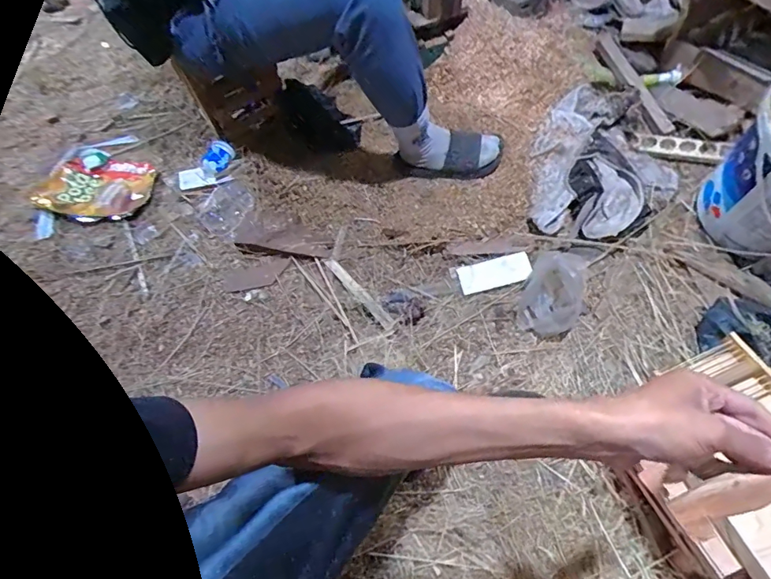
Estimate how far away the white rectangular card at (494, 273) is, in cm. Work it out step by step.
Edge pixels: (459, 283), (531, 264)
True size ≈ 16.8 cm
Size in the image = √((531 - 459)² + (283 - 264)²) = 74 px
Focal length ≈ 460 px
Distance = focal length · true size / size in the image = 460 · 16.8 / 74 = 104.4 cm
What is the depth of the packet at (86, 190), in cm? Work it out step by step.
Edge pixels: (48, 174), (148, 201)
True size ≈ 26.5 cm
Size in the image = √((148 - 48)² + (201 - 174)²) = 104 px
Distance = focal length · true size / size in the image = 460 · 26.5 / 104 = 117.2 cm
